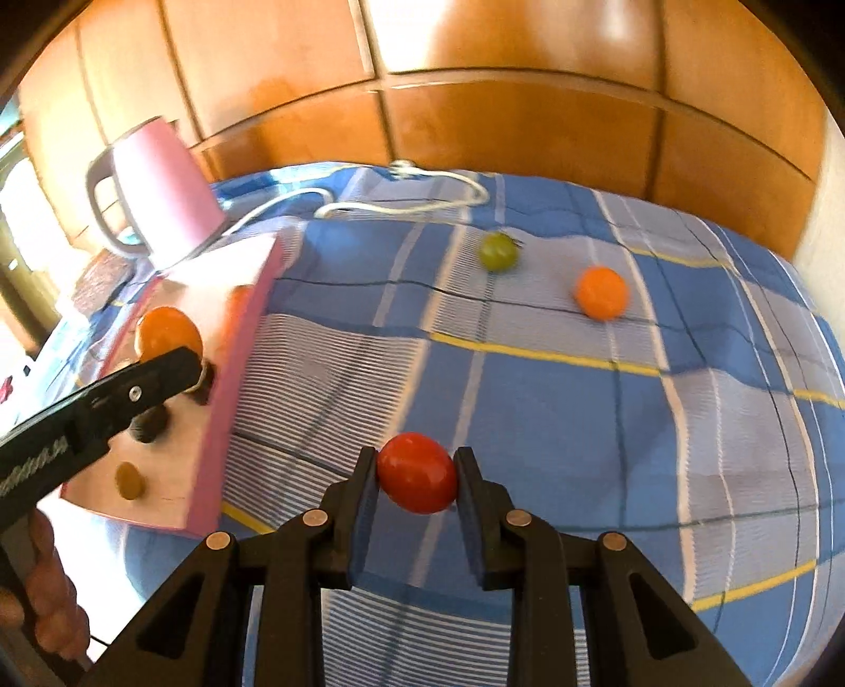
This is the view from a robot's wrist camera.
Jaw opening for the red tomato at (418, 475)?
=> 3 cm
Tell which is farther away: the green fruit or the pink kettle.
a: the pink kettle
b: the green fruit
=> a: the pink kettle
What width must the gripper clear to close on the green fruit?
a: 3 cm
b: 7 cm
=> a: 3 cm
